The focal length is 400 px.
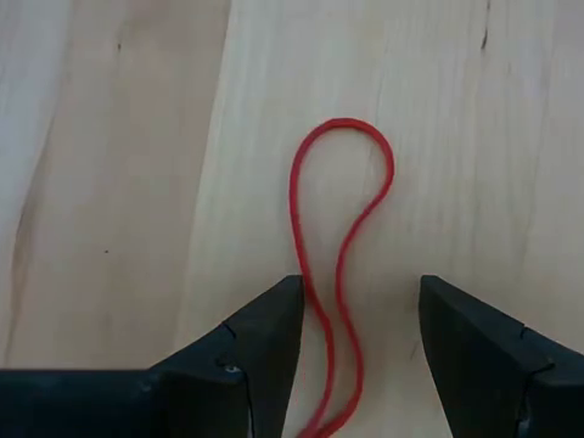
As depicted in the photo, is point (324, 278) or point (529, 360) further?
point (324, 278)

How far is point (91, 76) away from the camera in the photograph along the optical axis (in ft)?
0.373

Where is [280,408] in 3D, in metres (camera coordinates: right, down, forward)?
(-0.002, 0.038, 0.079)

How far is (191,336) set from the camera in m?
0.107

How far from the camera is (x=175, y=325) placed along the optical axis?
0.354ft

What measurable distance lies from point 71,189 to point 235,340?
2.90 inches

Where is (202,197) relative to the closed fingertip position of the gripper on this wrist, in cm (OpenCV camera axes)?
(-4.4, -2.6, 0.0)

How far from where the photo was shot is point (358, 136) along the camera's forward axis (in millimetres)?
103

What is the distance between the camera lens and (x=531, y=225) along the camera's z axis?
9.6 cm

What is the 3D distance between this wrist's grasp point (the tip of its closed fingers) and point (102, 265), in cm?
7.2

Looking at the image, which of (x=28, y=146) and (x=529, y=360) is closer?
(x=529, y=360)

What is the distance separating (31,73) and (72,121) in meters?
0.018

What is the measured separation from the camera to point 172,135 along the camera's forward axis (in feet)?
0.360

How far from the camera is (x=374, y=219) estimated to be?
101 millimetres

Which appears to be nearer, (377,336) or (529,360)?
(529,360)

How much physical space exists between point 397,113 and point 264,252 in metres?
0.050

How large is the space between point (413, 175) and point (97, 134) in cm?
8.6

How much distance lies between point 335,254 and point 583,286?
0.064m

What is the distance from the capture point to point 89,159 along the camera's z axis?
0.113 m

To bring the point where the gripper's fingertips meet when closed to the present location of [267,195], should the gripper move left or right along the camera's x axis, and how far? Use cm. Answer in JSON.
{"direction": "left", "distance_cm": 2.7}

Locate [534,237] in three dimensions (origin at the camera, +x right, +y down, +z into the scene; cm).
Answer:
(6.2, 0.5, 9.5)

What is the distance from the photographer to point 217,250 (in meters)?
0.107

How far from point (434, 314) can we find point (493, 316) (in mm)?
16

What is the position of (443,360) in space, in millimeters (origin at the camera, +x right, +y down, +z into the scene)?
(34, 32, 85)

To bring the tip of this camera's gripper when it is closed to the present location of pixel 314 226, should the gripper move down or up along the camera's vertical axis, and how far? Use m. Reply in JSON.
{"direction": "up", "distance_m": 0.018}
